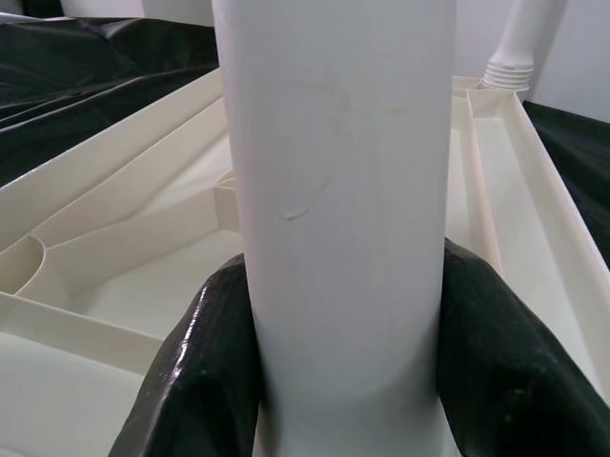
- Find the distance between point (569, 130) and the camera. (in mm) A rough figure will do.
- 413 mm
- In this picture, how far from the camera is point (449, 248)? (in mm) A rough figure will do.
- 73 mm
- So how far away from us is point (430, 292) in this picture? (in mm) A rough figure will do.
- 65 mm
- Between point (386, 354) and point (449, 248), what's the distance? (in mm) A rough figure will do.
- 24 mm
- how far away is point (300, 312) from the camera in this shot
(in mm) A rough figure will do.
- 61 mm
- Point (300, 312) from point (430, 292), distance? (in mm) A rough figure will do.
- 22 mm
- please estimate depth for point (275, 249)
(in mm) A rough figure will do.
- 61 mm
